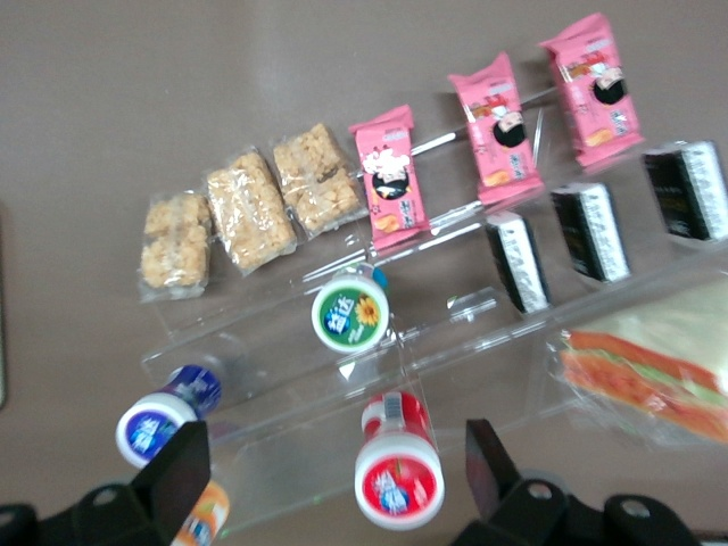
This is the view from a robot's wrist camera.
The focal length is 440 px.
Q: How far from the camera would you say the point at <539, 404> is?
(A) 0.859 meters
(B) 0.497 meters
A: B
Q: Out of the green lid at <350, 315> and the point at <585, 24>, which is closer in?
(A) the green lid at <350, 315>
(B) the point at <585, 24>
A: A
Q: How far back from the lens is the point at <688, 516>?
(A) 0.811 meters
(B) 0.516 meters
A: B
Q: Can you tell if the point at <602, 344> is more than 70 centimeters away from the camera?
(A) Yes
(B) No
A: B
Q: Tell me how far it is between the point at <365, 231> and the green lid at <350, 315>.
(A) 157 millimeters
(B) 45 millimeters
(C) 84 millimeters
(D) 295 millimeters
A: A
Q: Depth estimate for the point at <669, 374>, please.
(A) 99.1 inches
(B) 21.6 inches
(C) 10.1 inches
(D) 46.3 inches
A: C
